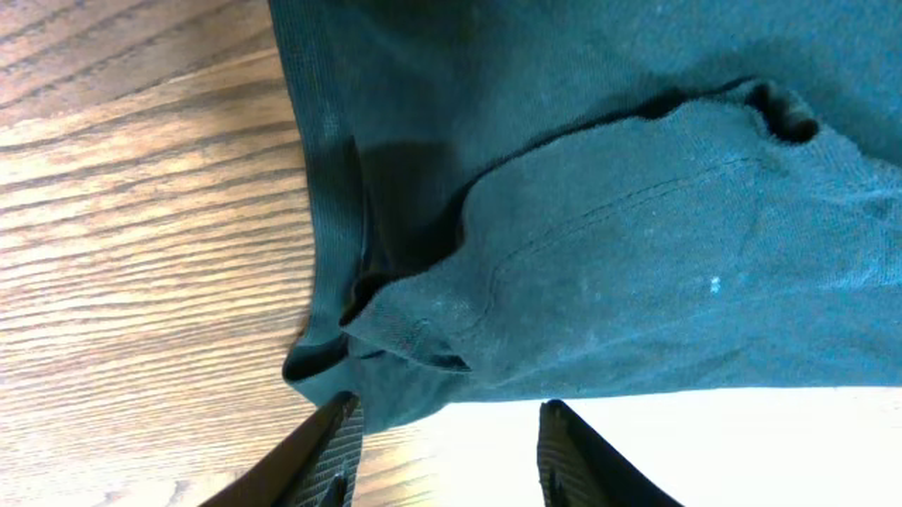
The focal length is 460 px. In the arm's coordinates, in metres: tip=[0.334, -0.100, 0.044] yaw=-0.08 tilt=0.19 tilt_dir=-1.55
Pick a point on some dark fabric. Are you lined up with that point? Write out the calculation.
Dark fabric: pixel (606, 175)
Going straight down, the gripper lands at: (447, 276)
Gap right in the image ≈ 0.041 m
Gap up in the image ≈ 0.030 m
Image right, in the arm's axes = (cos(yaw), sin(yaw)) = (cos(-0.08), sin(-0.08)) = (0.997, -0.080)
Image up, in the arm's axes = (-sin(yaw), cos(yaw)) = (0.080, 0.997)
Move = gap right × image right + gap up × image up = 0.041 × (0.997, -0.080) + 0.030 × (0.080, 0.997) = (0.043, 0.027) m
Goal = tip + move = (0.334, -0.100) + (0.043, 0.027) = (0.377, -0.073) m
Distance to move = √(0.043² + 0.027²) = 0.051 m
Lined up (within 0.02 m)? 0.051 ≥ 0.02, so no
